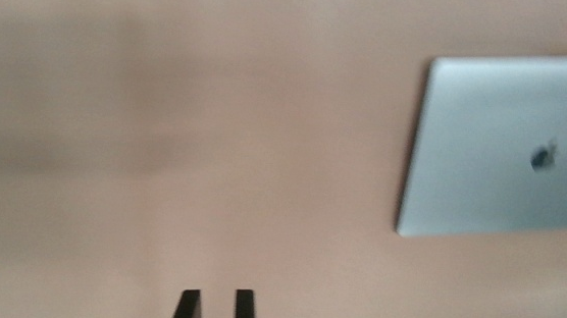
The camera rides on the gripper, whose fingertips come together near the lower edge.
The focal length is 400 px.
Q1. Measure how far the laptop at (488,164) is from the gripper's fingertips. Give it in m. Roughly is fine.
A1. 0.40

